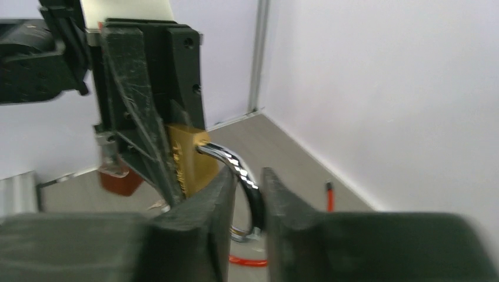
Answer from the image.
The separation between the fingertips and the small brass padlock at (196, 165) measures 28 mm.
